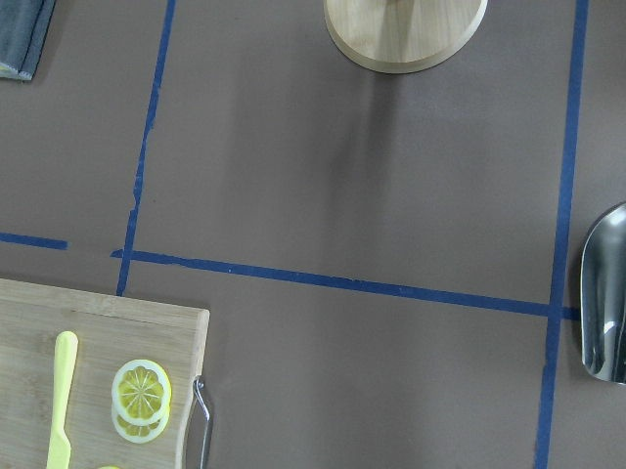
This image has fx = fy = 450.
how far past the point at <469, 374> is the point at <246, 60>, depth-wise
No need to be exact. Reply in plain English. My estimate is 8 cm.
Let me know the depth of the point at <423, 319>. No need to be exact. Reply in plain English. Roughly 40 cm from the viewpoint.
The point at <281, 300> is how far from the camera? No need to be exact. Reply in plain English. 42 cm.
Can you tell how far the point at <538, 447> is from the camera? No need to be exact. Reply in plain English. The depth is 37 cm.
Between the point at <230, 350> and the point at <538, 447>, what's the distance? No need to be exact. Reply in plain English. About 28 cm, straight-line.
